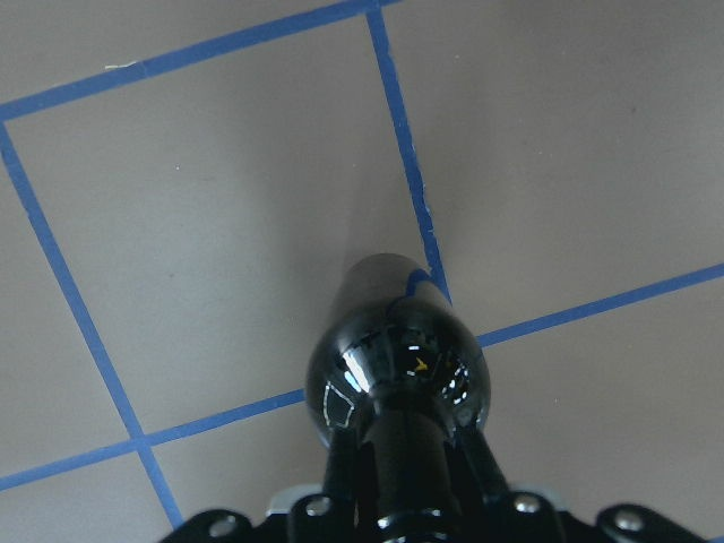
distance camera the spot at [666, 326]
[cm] Somewhere near 39.2 cm.
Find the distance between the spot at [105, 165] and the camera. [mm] It's about 331 mm away.
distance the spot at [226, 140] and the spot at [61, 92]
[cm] Around 10.2 cm, point to point.
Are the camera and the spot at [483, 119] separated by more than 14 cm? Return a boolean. true
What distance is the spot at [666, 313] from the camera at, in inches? It's roughly 15.3 in from the lens.
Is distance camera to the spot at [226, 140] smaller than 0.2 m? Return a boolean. false
